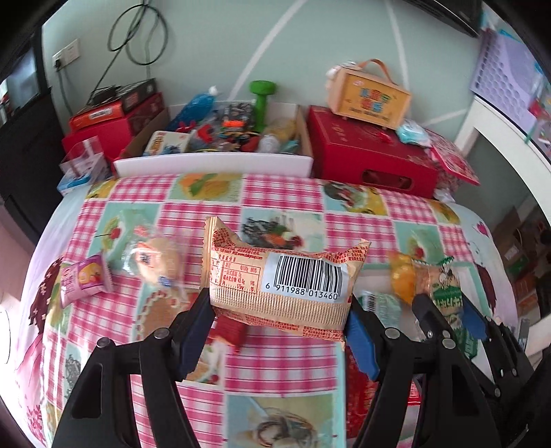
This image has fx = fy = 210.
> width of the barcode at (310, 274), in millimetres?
14
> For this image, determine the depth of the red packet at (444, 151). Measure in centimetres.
43.1
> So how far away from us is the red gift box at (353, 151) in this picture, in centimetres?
39.6
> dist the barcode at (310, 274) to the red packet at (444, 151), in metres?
0.644
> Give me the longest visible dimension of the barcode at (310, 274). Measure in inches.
1.2
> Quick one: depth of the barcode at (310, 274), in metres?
0.093
